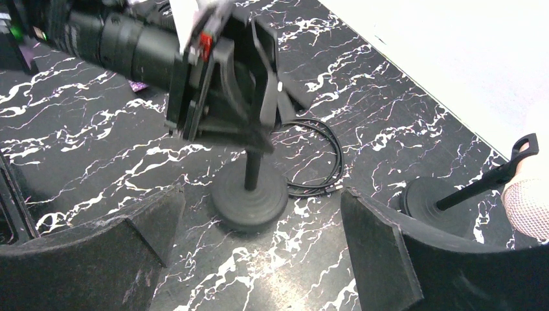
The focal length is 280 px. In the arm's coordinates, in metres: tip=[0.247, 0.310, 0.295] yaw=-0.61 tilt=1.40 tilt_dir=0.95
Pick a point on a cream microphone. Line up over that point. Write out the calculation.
Cream microphone: pixel (525, 197)
Where the gripper would land: (250, 271)
Error right in the picture ~ 0.218 m
Error up in the picture ~ 0.024 m
Picture right, in the arm's axes = (cos(yaw), sin(yaw)) = (cos(-0.61), sin(-0.61)) = (0.820, -0.573)
Picture up, in the arm's axes = (-sin(yaw), cos(yaw)) = (0.573, 0.820)
Move = error right * picture right + error up * picture up = 0.218 * (0.820, -0.573) + 0.024 * (0.573, 0.820) = (0.193, -0.105) m
Target = tip + move = (0.247, 0.310) + (0.193, -0.105) = (0.440, 0.205) m
Distance to move = sqrt(0.193**2 + (-0.105)**2) = 0.220 m
Lined up before moving (within 0.02 m)? 0.220 >= 0.02, so no
